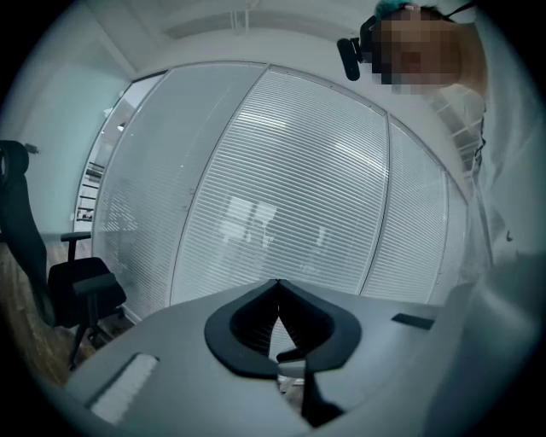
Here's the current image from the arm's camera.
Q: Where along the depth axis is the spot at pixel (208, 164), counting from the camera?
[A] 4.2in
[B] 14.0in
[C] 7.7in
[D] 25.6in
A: D
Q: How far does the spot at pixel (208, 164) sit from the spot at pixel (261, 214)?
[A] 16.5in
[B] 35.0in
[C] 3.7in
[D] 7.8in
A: A
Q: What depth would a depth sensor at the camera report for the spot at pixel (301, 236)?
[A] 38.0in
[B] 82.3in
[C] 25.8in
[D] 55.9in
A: C
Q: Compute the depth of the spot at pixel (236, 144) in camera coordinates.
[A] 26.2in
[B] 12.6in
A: A
